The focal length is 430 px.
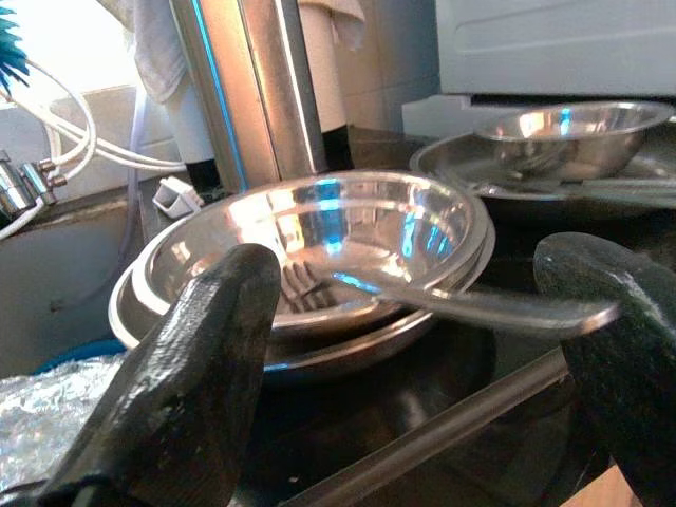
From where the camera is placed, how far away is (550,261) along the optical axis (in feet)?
0.299

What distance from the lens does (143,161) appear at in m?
0.494

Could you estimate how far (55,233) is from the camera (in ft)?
1.598

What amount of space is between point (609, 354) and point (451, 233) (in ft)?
0.381

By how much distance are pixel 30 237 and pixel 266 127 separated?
0.322 m

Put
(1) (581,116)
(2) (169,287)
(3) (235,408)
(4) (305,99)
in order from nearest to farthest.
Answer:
1. (3) (235,408)
2. (2) (169,287)
3. (1) (581,116)
4. (4) (305,99)

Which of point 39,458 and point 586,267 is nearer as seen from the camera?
point 586,267

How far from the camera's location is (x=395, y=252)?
0.211m

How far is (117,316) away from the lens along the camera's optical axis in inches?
6.49

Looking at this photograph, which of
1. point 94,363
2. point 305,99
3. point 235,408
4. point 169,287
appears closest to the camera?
point 235,408

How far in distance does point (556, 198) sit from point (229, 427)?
21.0 centimetres

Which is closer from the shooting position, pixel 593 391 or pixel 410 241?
pixel 593 391

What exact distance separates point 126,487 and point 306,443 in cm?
10.0

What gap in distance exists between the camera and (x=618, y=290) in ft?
0.227

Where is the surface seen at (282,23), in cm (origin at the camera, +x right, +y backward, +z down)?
(-4.6, -35.5, -18.8)

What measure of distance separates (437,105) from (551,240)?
473 millimetres

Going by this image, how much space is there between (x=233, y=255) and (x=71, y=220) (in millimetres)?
498

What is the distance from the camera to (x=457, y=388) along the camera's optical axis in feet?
0.514

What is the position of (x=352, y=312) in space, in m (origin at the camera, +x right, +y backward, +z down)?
(0.005, -0.135, 0.022)

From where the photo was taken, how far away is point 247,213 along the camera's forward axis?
0.773ft

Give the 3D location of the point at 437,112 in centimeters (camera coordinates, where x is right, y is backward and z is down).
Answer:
(12.8, -52.9, -16.7)

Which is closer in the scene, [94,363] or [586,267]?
[586,267]

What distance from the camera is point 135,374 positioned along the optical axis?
0.191 feet
